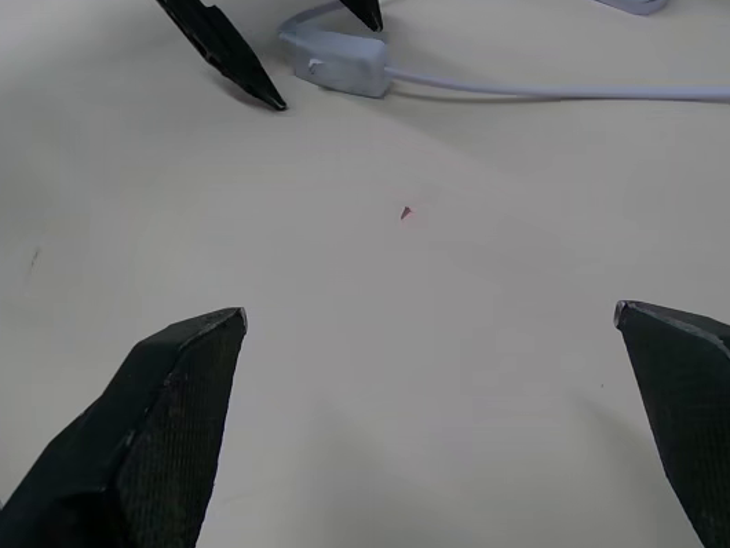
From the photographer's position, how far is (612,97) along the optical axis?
0.24 m

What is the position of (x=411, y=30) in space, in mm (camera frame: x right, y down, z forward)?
(25, -133, 296)

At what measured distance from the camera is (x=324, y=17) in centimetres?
31.5

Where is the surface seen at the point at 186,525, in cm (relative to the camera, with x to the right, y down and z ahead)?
(-2.4, 3.4, 7.3)

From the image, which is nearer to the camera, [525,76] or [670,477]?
[670,477]

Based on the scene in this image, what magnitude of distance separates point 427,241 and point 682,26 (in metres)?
0.19

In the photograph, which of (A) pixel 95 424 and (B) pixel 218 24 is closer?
(A) pixel 95 424

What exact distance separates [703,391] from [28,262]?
0.812 feet

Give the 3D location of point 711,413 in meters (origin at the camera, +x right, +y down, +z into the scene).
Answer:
(0.047, 0.019, 0.072)

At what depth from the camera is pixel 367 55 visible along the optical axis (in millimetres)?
252

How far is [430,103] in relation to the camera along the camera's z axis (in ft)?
0.85

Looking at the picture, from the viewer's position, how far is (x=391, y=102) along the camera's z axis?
262 millimetres

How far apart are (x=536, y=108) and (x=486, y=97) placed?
24 millimetres

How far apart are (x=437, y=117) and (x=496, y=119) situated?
27 mm

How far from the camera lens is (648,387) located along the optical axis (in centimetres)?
9.0

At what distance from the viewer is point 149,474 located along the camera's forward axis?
63 mm

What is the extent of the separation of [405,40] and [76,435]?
27.7cm

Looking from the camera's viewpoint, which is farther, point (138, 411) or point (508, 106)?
point (508, 106)

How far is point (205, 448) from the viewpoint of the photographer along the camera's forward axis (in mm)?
81

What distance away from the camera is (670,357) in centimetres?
8.3

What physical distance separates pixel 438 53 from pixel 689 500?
25.3cm
